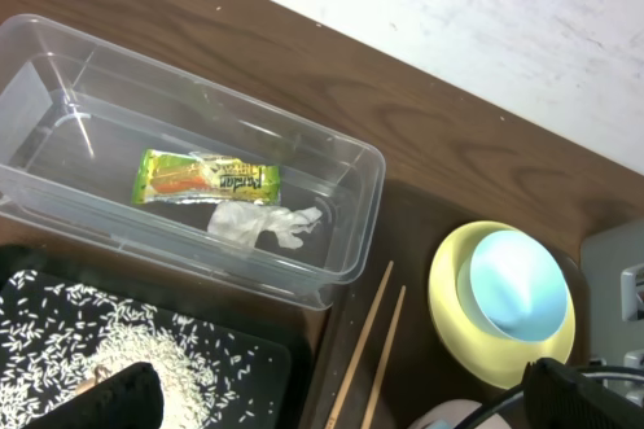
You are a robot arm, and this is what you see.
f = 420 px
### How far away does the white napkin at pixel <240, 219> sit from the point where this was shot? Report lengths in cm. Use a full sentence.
From the lens, the white napkin at pixel <240, 219> is about 39.0 cm away.

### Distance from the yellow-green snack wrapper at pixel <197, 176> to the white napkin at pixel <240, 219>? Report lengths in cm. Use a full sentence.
The Euclidean distance from the white napkin at pixel <240, 219> to the yellow-green snack wrapper at pixel <197, 176> measures 6.5 cm.

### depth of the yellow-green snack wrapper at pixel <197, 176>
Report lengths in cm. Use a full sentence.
Looking through the camera, the yellow-green snack wrapper at pixel <197, 176> is about 40.8 cm away.

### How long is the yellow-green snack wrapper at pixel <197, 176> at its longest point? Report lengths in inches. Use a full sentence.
Lengthwise, the yellow-green snack wrapper at pixel <197, 176> comes in at around 5.2 in.

